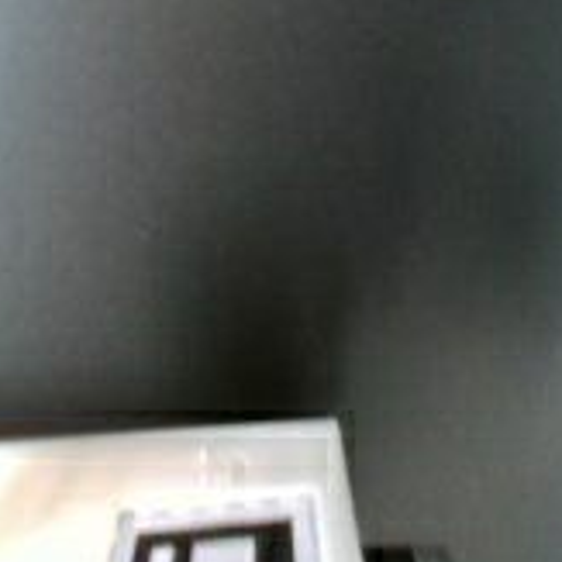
point <477, 253> depth (from camera): 10 centimetres
point <474, 184> z-depth: 10 centimetres
depth of point <115, 5>: 9 centimetres
camera-to-point <446, 205> distance: 10 centimetres
point <115, 136> to point <474, 184> dist: 6 centimetres
point <115, 136> z distance from camera: 10 centimetres
point <367, 463> / point <115, 5> distance: 7 centimetres
